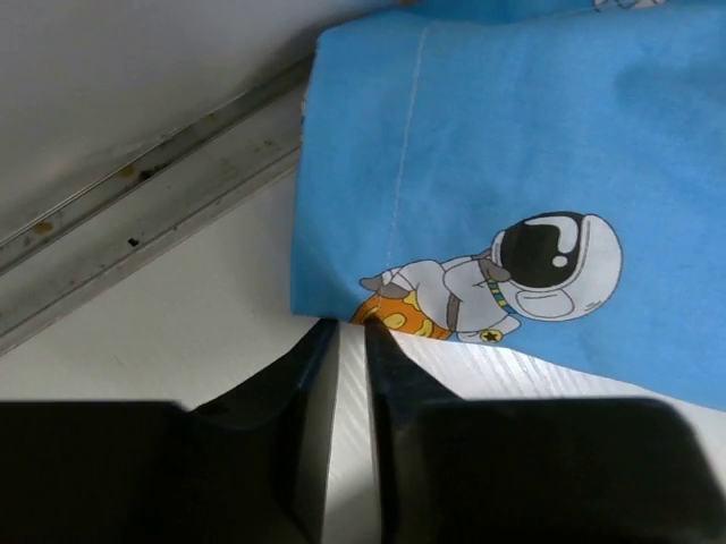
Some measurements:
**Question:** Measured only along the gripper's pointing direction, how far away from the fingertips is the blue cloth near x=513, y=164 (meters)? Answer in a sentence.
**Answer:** The axial distance from the jaws to the blue cloth near x=513, y=164 is 0.014 meters.

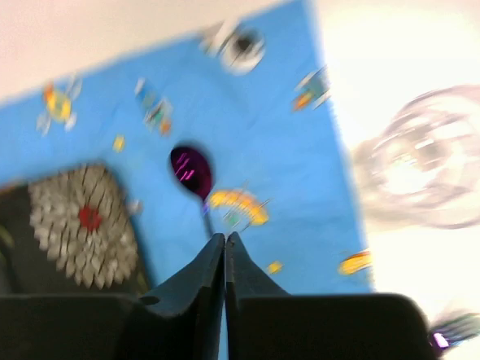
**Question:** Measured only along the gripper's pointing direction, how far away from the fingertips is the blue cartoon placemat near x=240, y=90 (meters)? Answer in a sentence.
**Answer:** The axial distance from the jaws to the blue cartoon placemat near x=240, y=90 is 0.187 meters.

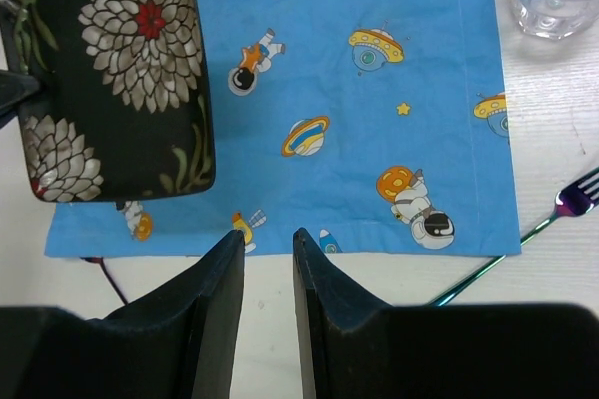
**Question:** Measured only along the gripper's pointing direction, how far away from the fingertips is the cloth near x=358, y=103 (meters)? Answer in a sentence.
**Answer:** The axial distance from the jaws to the cloth near x=358, y=103 is 0.223 meters.

